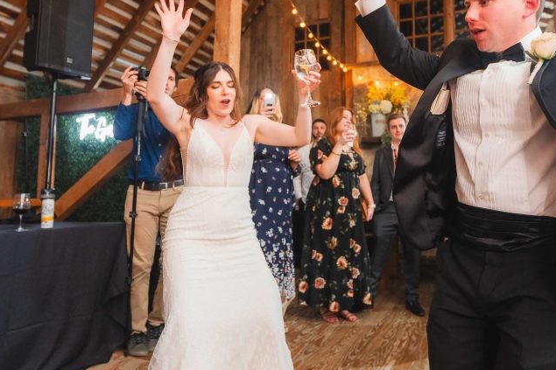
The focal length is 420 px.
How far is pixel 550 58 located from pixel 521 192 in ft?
1.12

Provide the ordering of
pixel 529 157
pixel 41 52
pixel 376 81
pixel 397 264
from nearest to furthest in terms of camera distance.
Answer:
1. pixel 529 157
2. pixel 41 52
3. pixel 397 264
4. pixel 376 81

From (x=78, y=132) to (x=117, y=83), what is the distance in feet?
4.37

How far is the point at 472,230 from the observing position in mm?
1089

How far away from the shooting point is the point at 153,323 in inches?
117

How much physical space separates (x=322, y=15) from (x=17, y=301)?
22.7 feet

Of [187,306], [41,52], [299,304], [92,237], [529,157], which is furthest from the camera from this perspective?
[299,304]

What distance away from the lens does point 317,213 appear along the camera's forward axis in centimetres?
351

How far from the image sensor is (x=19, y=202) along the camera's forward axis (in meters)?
2.33

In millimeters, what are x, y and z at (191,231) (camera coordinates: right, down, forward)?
(-367, 195, 1880)

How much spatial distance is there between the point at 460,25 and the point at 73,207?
5811 millimetres

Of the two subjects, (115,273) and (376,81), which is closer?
(115,273)

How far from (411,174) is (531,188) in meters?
0.31

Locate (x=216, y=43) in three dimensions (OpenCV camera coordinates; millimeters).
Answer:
(-403, -962, 2798)

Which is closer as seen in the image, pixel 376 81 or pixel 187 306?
pixel 187 306

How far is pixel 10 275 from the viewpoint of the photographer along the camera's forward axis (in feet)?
7.20

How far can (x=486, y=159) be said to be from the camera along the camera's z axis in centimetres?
106

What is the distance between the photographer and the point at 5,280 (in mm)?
2179

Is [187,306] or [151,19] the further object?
[151,19]

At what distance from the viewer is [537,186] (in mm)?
1002

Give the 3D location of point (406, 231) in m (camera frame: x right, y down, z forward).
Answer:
(0.37, 0.13, 1.17)

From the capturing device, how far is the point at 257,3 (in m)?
8.01

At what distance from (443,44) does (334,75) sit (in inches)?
76.4
